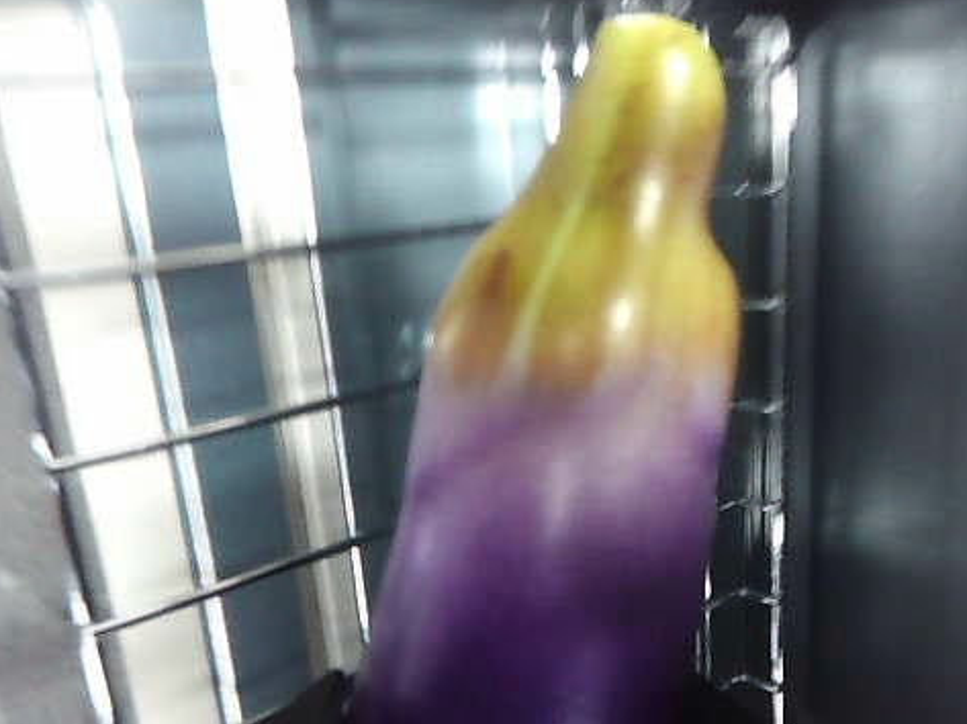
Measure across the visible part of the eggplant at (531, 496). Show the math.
Physical span ≈ 3.5 cm
Edges: (407, 482), (710, 518)
Span in pixels = √((710 − 407)² + (518 − 482)²) = 305 px
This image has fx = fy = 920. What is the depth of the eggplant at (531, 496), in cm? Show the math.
Distance = focal length × physical span / span in pixels = 920 × 3.5 / 305 = 10.6 cm
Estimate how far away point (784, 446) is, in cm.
27.4
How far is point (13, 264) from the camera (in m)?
0.177
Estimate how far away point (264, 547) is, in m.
0.222
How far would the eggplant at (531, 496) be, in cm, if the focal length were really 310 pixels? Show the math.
Distance = focal length × physical span / span in pixels = 310 × 3.5 / 305 = 3.6 cm
